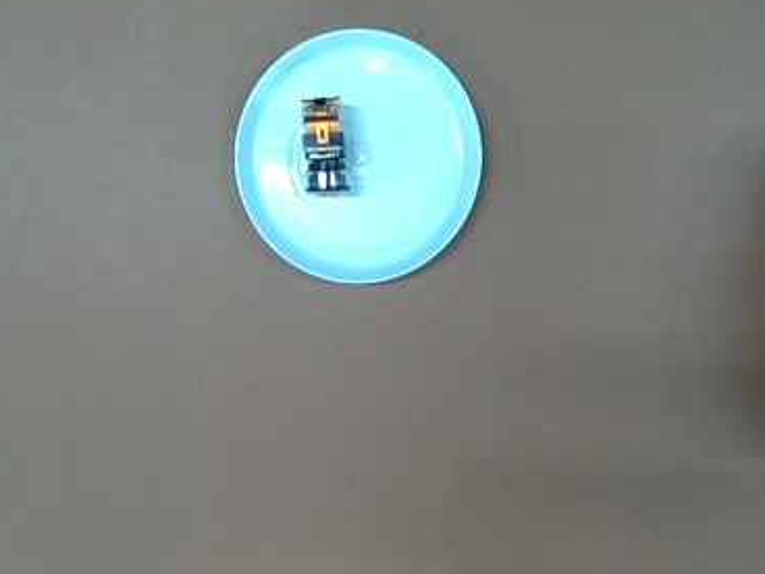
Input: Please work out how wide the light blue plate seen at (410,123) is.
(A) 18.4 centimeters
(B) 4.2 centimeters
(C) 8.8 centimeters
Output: A
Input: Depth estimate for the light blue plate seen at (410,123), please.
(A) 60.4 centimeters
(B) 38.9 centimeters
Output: A
